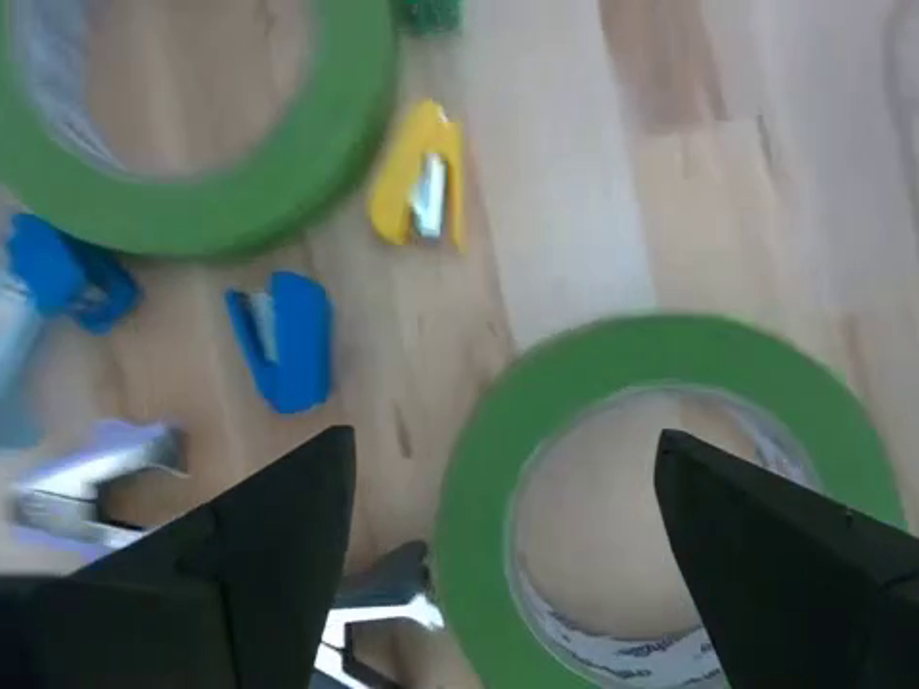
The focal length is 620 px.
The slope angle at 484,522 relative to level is 3°.
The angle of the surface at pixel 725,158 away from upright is 90°.
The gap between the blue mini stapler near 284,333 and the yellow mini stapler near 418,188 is 2cm.
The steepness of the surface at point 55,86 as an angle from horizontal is 88°.
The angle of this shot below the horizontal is 87°.
